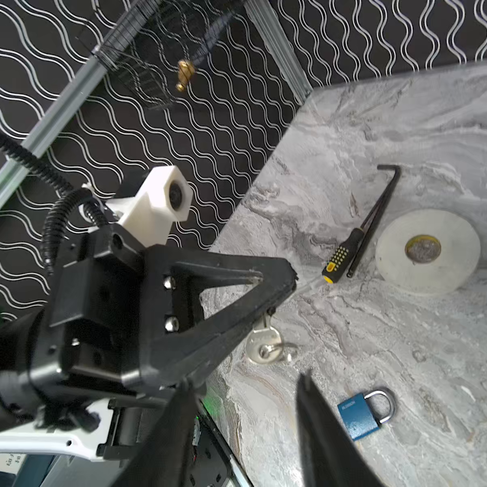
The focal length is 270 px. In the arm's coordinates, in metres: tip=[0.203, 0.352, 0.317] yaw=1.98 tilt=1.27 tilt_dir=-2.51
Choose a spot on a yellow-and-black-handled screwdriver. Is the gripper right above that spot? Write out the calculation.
Yellow-and-black-handled screwdriver: pixel (343, 253)
Going straight down, the gripper lands at: (416, 457)
Error right in the image ~ -0.005 m
Error up in the image ~ 0.231 m
Image right, in the arm's axes = (cos(yaw), sin(yaw)) = (cos(1.98), sin(1.98)) = (-0.398, 0.917)
Image up, in the arm's axes = (-sin(yaw), cos(yaw)) = (-0.917, -0.398)
Move = error right * image right + error up * image up = -0.005 * (-0.398, 0.917) + 0.231 * (-0.917, -0.398) = (-0.210, -0.097) m
New position = tip + move = (0.203, 0.352) + (-0.210, -0.097) = (-0.007, 0.255) m
Length of the move = sqrt((-0.210)**2 + (-0.097)**2) = 0.231 m
Lined up (within 0.02 m)? 0.231 >= 0.02, so no
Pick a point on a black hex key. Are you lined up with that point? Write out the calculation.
Black hex key: pixel (382, 202)
Going straight down, the gripper lands at: (416, 457)
Error right in the image ~ 0.073 m (measured in the arm's xy plane; from this camera angle, the point appears left of the landing spot)
Error up in the image ~ 0.303 m
Image right, in the arm's axes = (cos(yaw), sin(yaw)) = (cos(1.98), sin(1.98)) = (-0.398, 0.917)
Image up, in the arm's axes = (-sin(yaw), cos(yaw)) = (-0.917, -0.398)
Move = error right * image right + error up * image up = 0.073 * (-0.398, 0.917) + 0.303 * (-0.917, -0.398) = (-0.307, -0.054) m
New position = tip + move = (0.203, 0.352) + (-0.307, -0.054) = (-0.104, 0.298) m
Length of the move = sqrt((-0.307)**2 + (-0.054)**2) = 0.312 m
Lined up (within 0.02 m)? 0.312 >= 0.02, so no
